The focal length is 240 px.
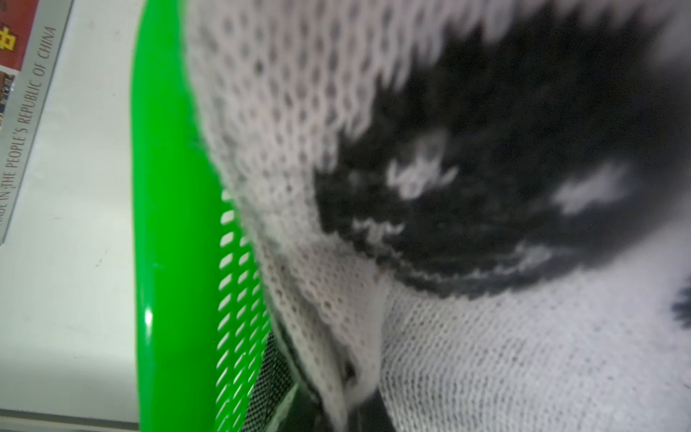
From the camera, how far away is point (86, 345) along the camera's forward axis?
6.78 inches

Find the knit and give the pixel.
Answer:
(299, 149)

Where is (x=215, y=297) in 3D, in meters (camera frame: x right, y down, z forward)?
(-0.043, 0.027, 0.082)

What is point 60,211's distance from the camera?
0.505 feet

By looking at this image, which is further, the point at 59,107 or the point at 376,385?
the point at 59,107

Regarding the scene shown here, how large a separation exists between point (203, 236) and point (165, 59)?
0.044 m

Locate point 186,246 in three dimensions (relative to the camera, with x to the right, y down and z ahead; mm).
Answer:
(-44, 9, 69)

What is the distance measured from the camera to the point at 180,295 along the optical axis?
0.070 m

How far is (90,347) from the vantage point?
0.172 metres

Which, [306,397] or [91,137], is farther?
[91,137]

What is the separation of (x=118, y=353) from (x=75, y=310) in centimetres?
4.0

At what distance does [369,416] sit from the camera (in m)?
0.059

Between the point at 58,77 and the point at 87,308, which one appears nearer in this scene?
the point at 58,77

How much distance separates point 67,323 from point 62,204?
0.080 m

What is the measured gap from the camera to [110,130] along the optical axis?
14.6 centimetres

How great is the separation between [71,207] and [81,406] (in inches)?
5.71

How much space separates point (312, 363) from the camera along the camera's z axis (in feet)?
0.202

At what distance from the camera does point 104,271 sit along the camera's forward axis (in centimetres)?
16.2
